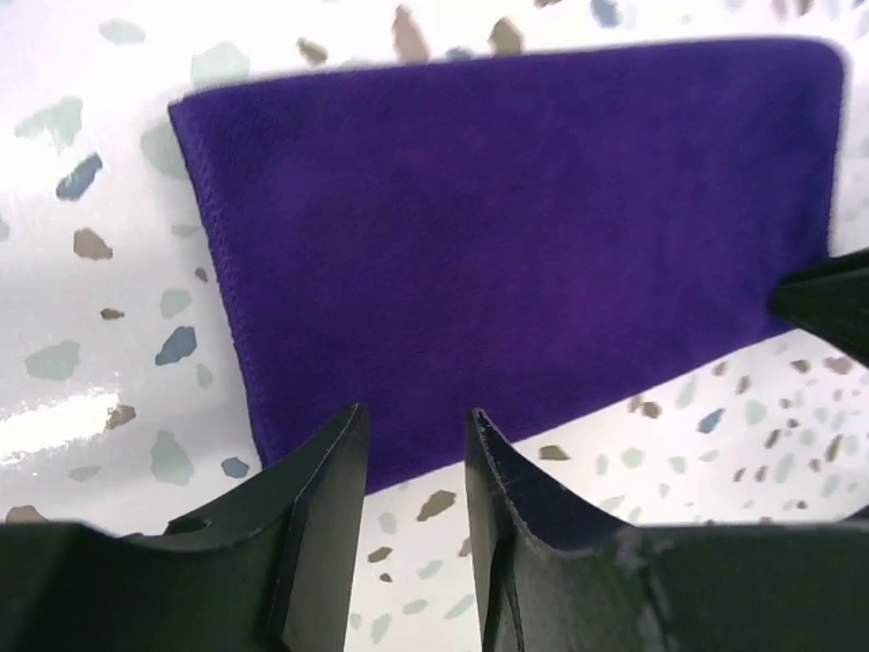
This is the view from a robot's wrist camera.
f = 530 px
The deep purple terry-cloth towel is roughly 15.0 cm across.
